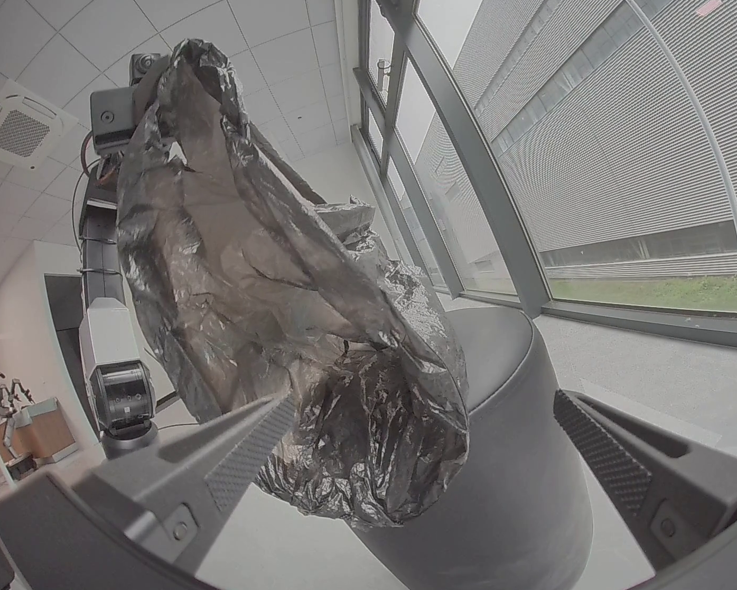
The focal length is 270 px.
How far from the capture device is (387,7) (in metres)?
1.17

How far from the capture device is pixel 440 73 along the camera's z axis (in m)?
1.17

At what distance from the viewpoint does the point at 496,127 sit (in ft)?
3.52

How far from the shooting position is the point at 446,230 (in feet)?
8.21

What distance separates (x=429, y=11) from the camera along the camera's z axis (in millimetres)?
1000

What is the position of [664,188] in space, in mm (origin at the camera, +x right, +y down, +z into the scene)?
(816, -277, 444)

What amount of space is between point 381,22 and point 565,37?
1932mm

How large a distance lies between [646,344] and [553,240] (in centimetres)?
64.1

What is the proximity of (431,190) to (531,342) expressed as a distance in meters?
2.43

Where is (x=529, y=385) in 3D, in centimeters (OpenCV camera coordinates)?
(13.3, 8.1, 20.3)

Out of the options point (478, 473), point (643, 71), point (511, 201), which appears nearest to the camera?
point (478, 473)

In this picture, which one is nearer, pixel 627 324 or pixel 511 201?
pixel 627 324

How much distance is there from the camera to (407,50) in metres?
1.20

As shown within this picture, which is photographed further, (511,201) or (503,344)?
(511,201)

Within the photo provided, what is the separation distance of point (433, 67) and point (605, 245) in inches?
50.77

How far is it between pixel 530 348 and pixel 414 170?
8.917 feet

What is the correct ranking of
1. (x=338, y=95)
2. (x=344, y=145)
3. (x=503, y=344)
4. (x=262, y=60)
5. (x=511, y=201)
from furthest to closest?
(x=344, y=145) → (x=338, y=95) → (x=262, y=60) → (x=511, y=201) → (x=503, y=344)

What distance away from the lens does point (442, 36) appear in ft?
3.43

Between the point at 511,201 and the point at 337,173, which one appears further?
the point at 337,173

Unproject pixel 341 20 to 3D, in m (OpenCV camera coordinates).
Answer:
(-0.383, -2.488, 1.815)

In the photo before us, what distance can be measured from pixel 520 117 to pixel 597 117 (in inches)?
15.83

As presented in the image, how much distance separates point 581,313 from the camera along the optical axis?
3.246 feet

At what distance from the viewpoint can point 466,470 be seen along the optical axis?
188mm
